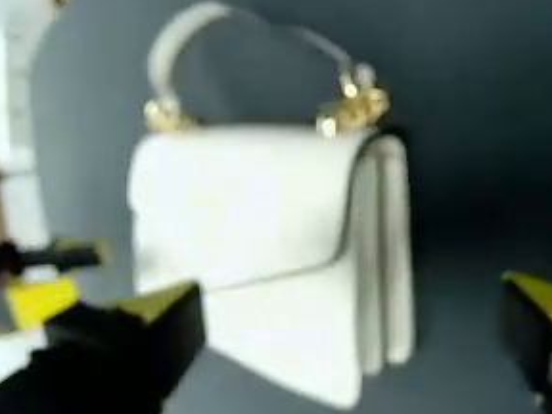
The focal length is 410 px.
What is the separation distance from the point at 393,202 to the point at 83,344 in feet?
0.51

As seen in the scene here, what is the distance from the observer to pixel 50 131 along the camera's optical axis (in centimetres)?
65.8

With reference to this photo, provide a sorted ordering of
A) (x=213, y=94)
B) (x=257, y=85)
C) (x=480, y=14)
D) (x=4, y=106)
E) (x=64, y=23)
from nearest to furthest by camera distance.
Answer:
(x=480, y=14), (x=257, y=85), (x=213, y=94), (x=64, y=23), (x=4, y=106)

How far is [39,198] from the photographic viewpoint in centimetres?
81.5

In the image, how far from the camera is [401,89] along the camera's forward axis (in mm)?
190

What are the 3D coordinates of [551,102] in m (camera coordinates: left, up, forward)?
(-0.116, 0.041, 0.140)

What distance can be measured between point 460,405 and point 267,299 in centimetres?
12.7

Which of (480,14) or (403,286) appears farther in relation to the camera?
(403,286)

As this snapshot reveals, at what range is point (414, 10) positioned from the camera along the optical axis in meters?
0.17

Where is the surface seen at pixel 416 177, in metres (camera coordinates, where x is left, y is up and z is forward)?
(-0.070, 0.014, 0.195)

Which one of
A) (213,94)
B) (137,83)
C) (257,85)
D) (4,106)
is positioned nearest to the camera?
(257,85)

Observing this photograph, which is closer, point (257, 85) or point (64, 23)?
point (257, 85)

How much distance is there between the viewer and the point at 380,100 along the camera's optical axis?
0.19 metres

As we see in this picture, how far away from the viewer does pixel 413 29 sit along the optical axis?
0.18 metres

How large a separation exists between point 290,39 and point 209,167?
3.61 inches

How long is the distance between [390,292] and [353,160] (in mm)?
77

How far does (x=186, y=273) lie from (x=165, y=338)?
0.17 meters

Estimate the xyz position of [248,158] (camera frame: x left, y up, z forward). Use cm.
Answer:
(1.4, 2.4, 20.5)

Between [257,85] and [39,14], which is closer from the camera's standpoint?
[257,85]

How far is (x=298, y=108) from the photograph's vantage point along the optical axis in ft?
0.79

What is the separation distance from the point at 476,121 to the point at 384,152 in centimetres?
4.6

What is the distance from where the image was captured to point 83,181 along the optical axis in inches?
21.59

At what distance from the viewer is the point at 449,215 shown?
18.6 centimetres
